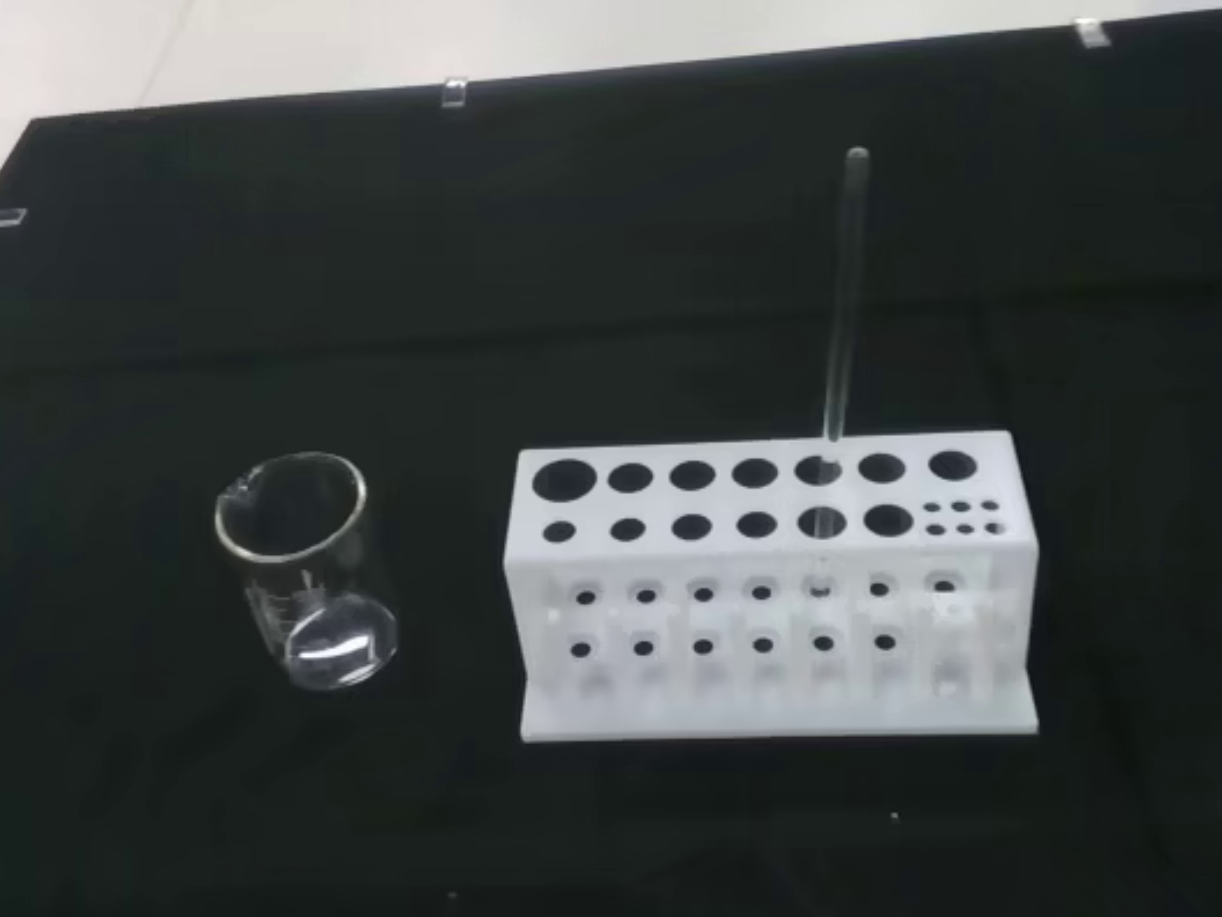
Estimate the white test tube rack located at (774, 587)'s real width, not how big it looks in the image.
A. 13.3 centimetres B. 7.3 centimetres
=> A. 13.3 centimetres
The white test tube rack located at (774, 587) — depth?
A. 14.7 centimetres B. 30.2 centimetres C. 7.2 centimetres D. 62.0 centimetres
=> D. 62.0 centimetres
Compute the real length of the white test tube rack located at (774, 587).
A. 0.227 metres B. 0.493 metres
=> A. 0.227 metres
